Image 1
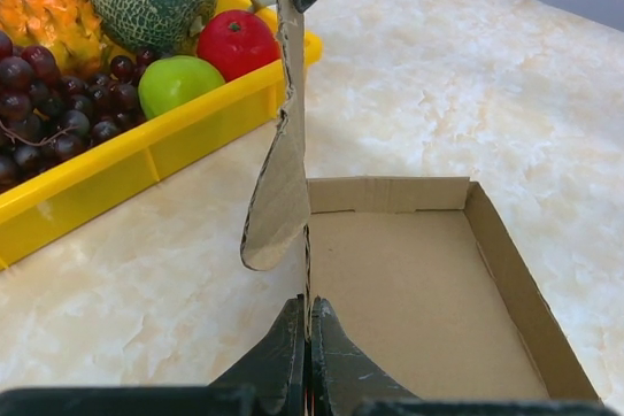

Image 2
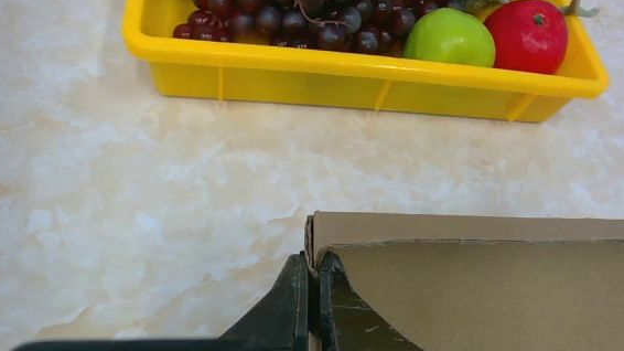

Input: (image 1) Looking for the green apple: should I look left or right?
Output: left
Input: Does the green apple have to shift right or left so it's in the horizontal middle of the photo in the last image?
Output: left
